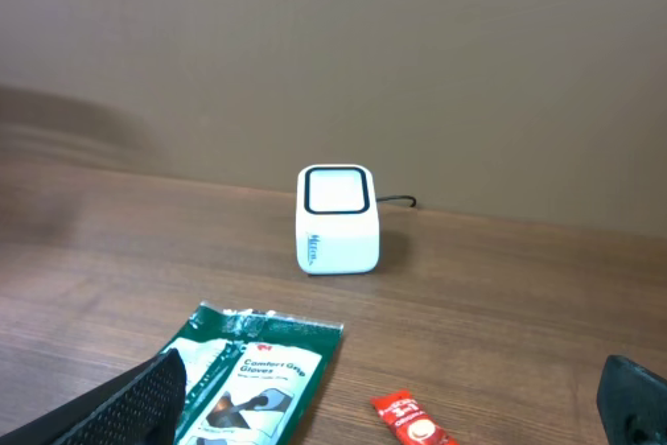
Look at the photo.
Prompt: If x runs from the photo's left edge rightward, is the red sachet near column 424, row 437's x minus the packet near column 256, row 353's x positive?
Response: Yes.

Prompt: With image rows numbered from the top starting at zero, is the row number of the white cube barcode scanner larger than that of the packet near column 256, row 353?
Response: No.

Prompt: If this image loads line by line from the bottom up, which of the white cube barcode scanner or the packet near column 256, row 353 appears on screen first?
Response: The packet.

Prompt: If the camera were pointing due south, would the packet near column 256, row 353 be east or west of the red sachet near column 424, row 437?
Response: East.

Prompt: If the white cube barcode scanner and the red sachet near column 424, row 437 swapped places, would the white cube barcode scanner look smaller to the camera afterward?
Response: No.

Prompt: If a sensor reports each object's distance from the lens in meters, which reading would be higher, the red sachet near column 424, row 437 or the white cube barcode scanner?
Response: The white cube barcode scanner.

